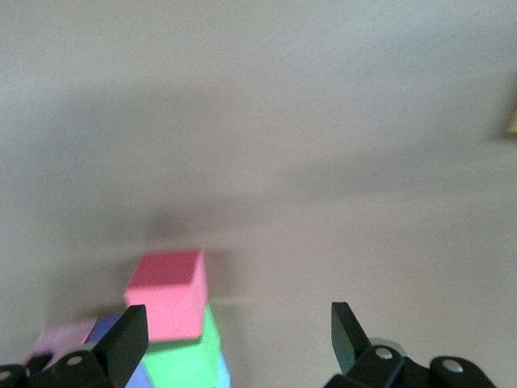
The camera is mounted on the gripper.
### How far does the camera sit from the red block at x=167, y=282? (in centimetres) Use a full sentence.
The red block at x=167, y=282 has a depth from the camera of 27.0 cm.

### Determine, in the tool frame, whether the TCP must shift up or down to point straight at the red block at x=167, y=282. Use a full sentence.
For pointing at the red block at x=167, y=282, the required vertical shift in the end effector's frame is down.

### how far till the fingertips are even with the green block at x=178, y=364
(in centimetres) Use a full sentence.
The along-axis distance from the fingertips to the green block at x=178, y=364 works out to 12.1 cm.

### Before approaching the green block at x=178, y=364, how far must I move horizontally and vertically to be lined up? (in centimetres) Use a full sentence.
In its own frame, the gripper should go toward the green block at x=178, y=364 by 6.6 cm left and 11.6 cm down.

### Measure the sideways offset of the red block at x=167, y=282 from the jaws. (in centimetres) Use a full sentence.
The sideways correction needed to align the end effector with the red block at x=167, y=282 is 6.9 cm left.

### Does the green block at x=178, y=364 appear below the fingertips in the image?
Yes.

